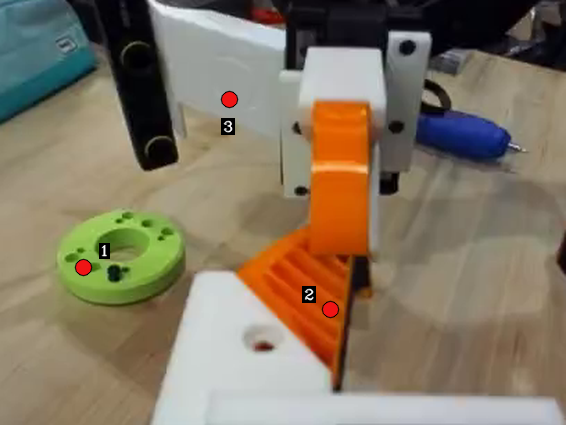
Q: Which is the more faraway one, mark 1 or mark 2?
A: Mark 1.
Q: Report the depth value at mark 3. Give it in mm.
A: Roughly 284 mm.
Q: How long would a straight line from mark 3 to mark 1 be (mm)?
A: Roughly 172 mm.
